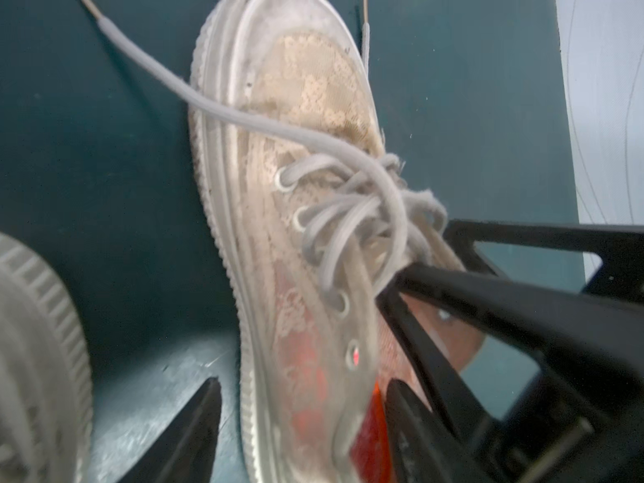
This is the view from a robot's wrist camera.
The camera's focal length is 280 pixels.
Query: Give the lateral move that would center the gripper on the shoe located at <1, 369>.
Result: Left 8.1 centimetres
